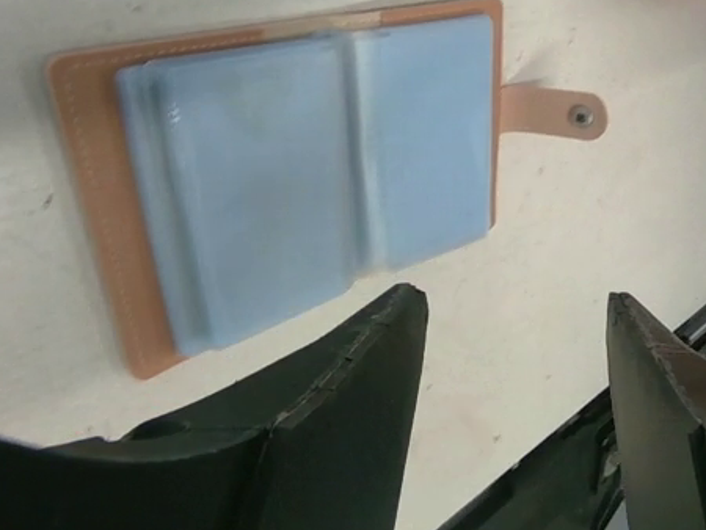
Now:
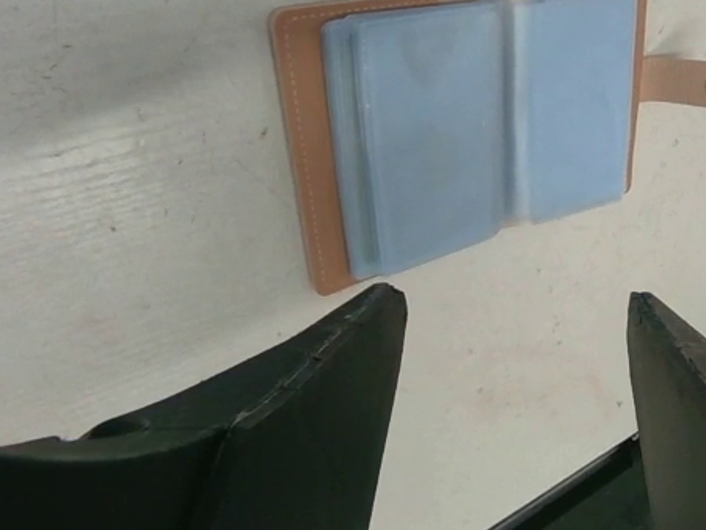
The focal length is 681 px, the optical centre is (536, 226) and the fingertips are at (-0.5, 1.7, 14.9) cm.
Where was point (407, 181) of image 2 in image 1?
[239, 242]
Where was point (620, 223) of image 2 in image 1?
[486, 258]
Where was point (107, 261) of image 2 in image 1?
out of view
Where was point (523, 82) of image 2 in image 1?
[370, 124]
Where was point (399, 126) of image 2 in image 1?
[225, 182]
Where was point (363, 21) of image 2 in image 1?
[170, 66]
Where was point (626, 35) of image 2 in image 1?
[483, 67]
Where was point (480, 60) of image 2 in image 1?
[320, 103]
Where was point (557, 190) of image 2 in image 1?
[417, 234]
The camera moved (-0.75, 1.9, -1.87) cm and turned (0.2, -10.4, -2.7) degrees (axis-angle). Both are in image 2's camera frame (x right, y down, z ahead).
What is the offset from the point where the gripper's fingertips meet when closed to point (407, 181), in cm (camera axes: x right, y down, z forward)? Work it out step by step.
Match in image 1: (239, 242)
Lens distortion: small
With the camera's turn undone = (239, 242) rotated by (-0.2, 10.4, 2.7) degrees = (376, 233)
Shift in y = 233 - 181 = 52 px
Pixels from centre = 233 - 226 = 7 px
Depth = (focal length * move down - pixels from centre * move ahead) / shift = (681 * 1.9 - 7 * (-1.87)) / 52 = (1293.9 - (-13.09)) / 52 = 1306.99 / 52 = 25.1 cm
Right of the camera = (x - centre x) * depth / focal length = (407 - 536) * 25.1 / 681 = -4.8 cm
Down from the camera = (y - centre y) * depth / focal length = (181 - 226) * 25.1 / 681 = -1.7 cm
Offset = (right, down, depth) - fingertips = (-4.8, -1.7, 25.1) - (-0.5, 1.7, 14.9) = (-4.3, -3.4, 10.2) cm
Between the fingers? no
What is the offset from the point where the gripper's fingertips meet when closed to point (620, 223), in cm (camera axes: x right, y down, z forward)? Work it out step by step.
Match in image 1: (486, 258)
Lens distortion: small
With the camera's turn undone = (486, 258) rotated by (-0.2, 10.4, 2.7) degrees = (608, 261)
Shift in y = 261 - 223 = 38 px
Pixels from centre = 261 - 226 = 35 px
Depth = (focal length * move down - pixels from centre * move ahead) / shift = (681 * 1.9 - 35 * (-1.87)) / 38 = (1293.9 - (-65.45)) / 38 = 1359.35 / 38 = 35.8 cm
Right of the camera = (x - centre x) * depth / focal length = (620 - 536) * 35.8 / 681 = 4.4 cm
Down from the camera = (y - centre y) * depth / focal length = (223 - 226) * 35.8 / 681 = -0.2 cm
Offset = (right, down, depth) - fingertips = (4.4, -0.2, 35.8) - (-0.5, 1.7, 14.9) = (4.9, -1.9, 20.9) cm
Between the fingers? no
